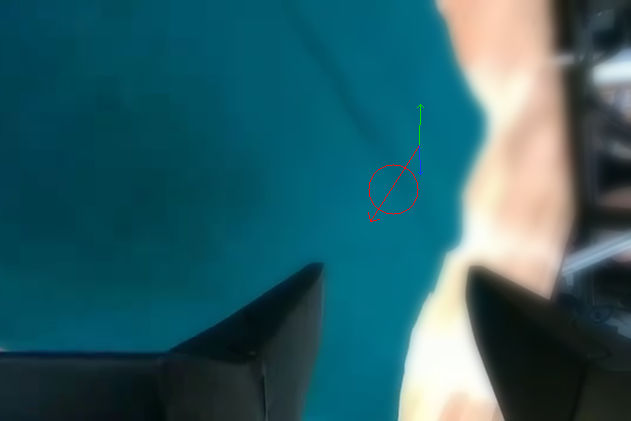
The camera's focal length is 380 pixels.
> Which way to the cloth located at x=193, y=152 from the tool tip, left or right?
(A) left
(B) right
A
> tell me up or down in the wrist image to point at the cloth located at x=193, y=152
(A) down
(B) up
B
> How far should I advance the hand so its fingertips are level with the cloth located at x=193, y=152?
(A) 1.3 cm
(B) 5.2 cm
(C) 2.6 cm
C
